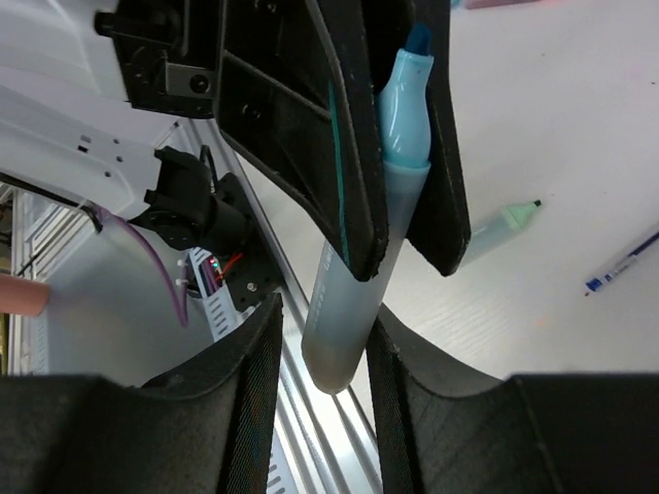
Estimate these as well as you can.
Input: Taking x to grow rightward, would the offset dx = x_centre - x_object for the green marker at pixel (x=511, y=220) be negative or positive?
Output: Negative.
Input: If the gripper and the green marker at pixel (x=511, y=220) were listed in the camera's left-to-right order, would the green marker at pixel (x=511, y=220) come first?
Output: No.
Input: If this photo were flipped upside down, would the green marker at pixel (x=511, y=220) appear above the light blue marker at pixel (x=344, y=306)?
Output: No.
